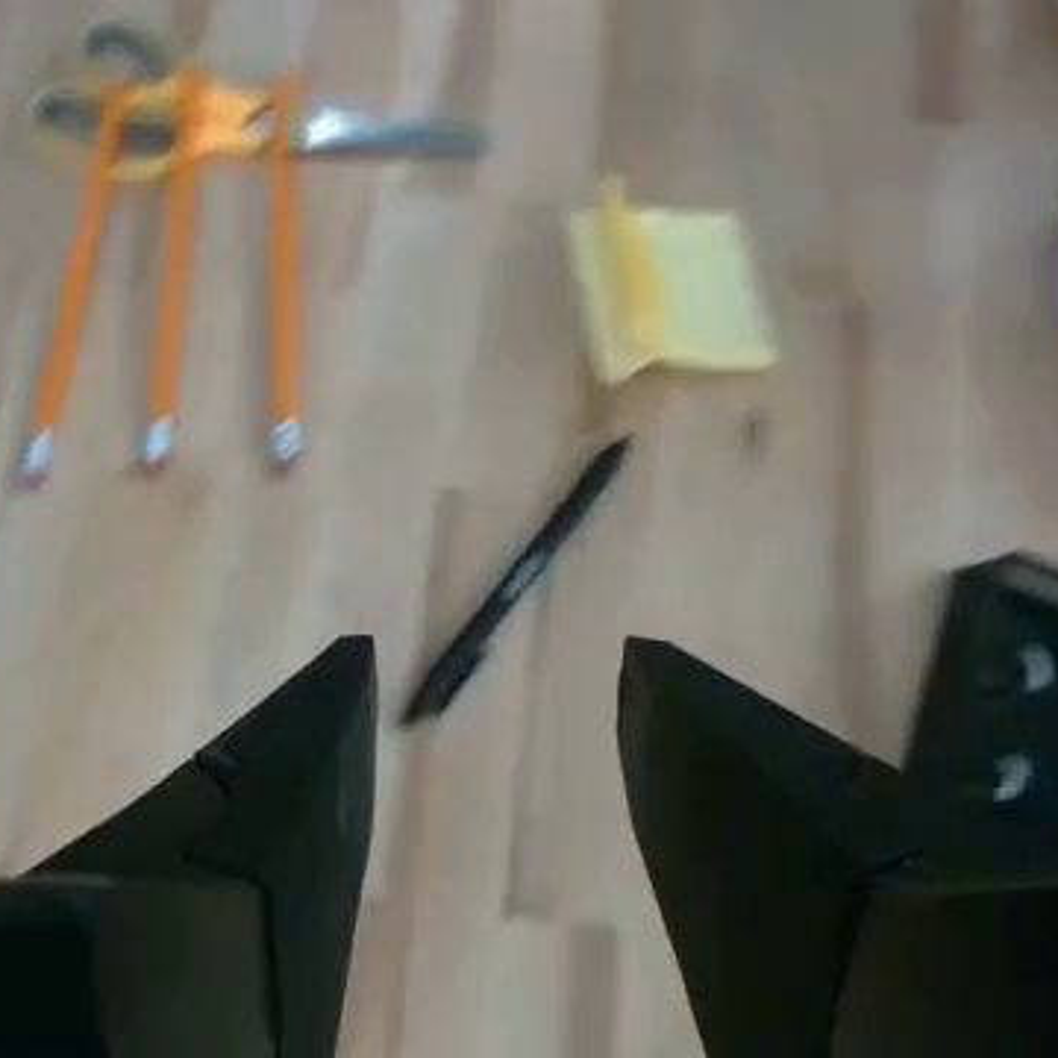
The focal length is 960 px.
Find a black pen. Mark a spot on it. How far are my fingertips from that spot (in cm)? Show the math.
Where the fingertips would meet: pixel (519, 685), depth ≈ 10.9 cm
Black pen: pixel (451, 671), depth ≈ 35.7 cm
Ahead = object depth - fingertip depth = 35.7 - 10.9 = 24.8 cm
Right of the fingertips ≈ -0.1 cm
Down from the fingertips ≈ 3.7 cm
Total distance = sqrt(ahead^2 + right^2 + down^2) = sqrt(24.8^2 + (-0.1)^2 + 3.7^2) = 25.1 cm
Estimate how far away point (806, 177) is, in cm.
42.6
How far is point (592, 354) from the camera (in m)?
0.399
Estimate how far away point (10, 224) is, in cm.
39.5
